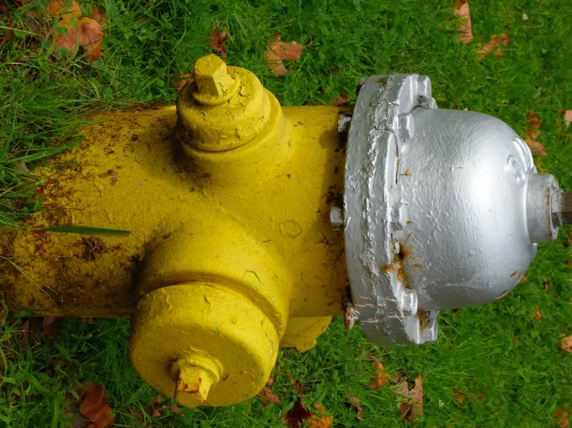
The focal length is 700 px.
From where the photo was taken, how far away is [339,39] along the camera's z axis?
10.7 ft

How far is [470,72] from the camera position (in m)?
3.78

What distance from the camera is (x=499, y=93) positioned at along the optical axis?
3.94m

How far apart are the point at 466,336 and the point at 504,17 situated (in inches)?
76.9

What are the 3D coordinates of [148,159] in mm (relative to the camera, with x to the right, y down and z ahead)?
(-372, -146, 1885)

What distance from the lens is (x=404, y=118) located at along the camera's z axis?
1.67m

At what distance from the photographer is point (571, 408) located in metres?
3.85

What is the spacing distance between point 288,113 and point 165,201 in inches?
16.6

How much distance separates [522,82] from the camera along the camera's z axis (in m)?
4.06

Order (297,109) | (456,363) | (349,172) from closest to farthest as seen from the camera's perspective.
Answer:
1. (349,172)
2. (297,109)
3. (456,363)

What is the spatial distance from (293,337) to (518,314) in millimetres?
1996

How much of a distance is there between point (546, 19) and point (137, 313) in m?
3.64

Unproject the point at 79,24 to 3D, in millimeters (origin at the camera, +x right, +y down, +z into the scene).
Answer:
(-706, -646, 2393)

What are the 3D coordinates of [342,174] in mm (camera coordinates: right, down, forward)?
(139, -96, 1698)

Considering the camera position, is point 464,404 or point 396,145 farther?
point 464,404

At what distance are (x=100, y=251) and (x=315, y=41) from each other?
175 cm

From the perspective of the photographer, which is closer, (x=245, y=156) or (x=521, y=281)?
(x=245, y=156)

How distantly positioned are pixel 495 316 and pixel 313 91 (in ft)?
5.19

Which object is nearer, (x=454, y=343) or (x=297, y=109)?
(x=297, y=109)

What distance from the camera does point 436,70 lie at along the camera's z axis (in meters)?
3.61

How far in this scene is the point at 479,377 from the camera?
137 inches

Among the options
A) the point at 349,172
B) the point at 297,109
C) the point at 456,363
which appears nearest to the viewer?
the point at 349,172

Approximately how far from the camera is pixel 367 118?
5.54 ft
